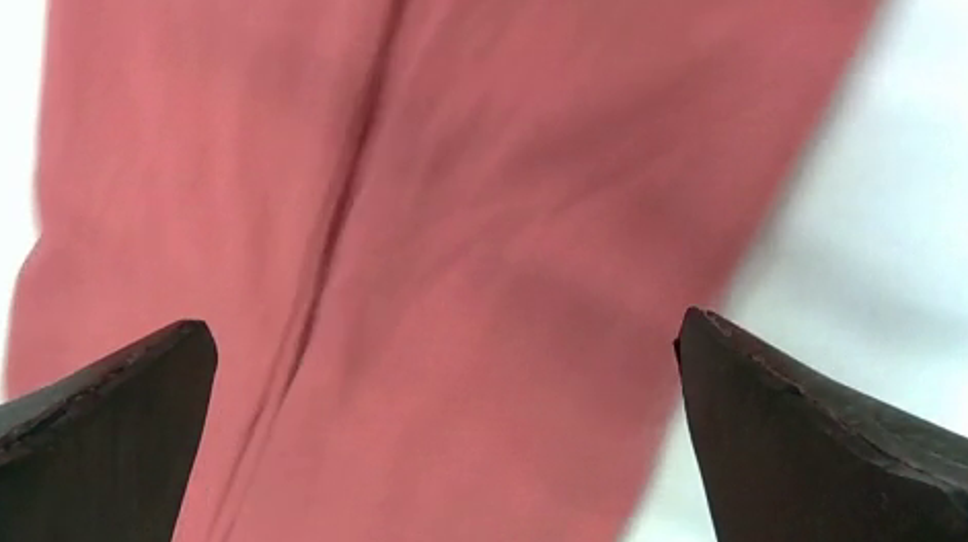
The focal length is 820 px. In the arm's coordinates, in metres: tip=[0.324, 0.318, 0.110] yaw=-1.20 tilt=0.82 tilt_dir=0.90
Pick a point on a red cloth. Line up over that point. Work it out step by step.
Red cloth: at (453, 35)
Where the gripper would land: (580, 257)
Error right in the picture: about -0.036 m
Error up in the picture: about 0.057 m
Picture right, in the arm's axes = (cos(yaw), sin(yaw)) = (cos(-1.20), sin(-1.20)) = (0.362, -0.932)
Picture up, in the arm's axes = (-sin(yaw), cos(yaw)) = (0.932, 0.362)
Move = error right * picture right + error up * picture up = -0.036 * (0.362, -0.932) + 0.057 * (0.932, 0.362) = (0.040, 0.054) m
New position = tip + move = (0.324, 0.318) + (0.040, 0.054) = (0.364, 0.372) m
Length of the move = sqrt(0.040^2 + 0.054^2) = 0.067 m
Lined up to begin with (within 0.02 m)? 0.067 >= 0.02, so no
